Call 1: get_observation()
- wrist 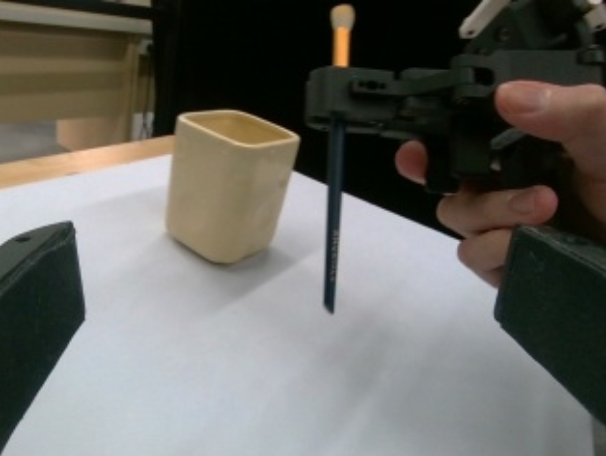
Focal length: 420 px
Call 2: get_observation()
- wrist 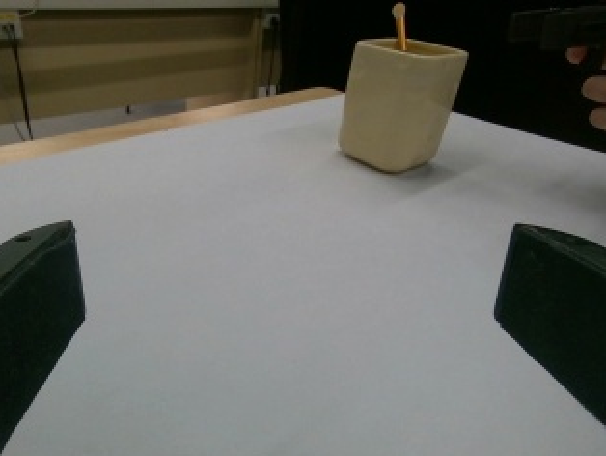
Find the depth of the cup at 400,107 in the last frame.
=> It's roughly 374 mm from the lens.
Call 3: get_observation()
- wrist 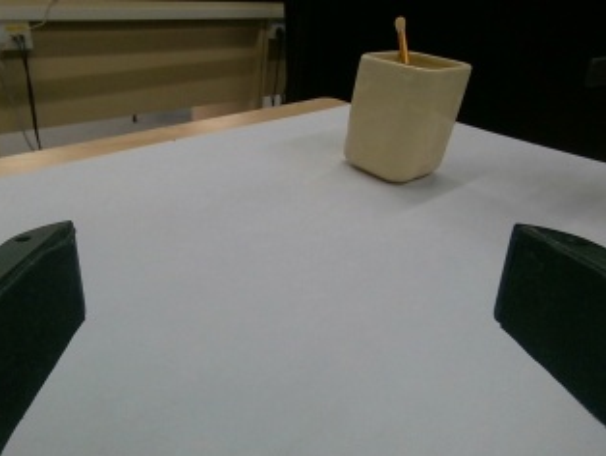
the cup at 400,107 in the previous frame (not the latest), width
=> That'd be about 102 mm.
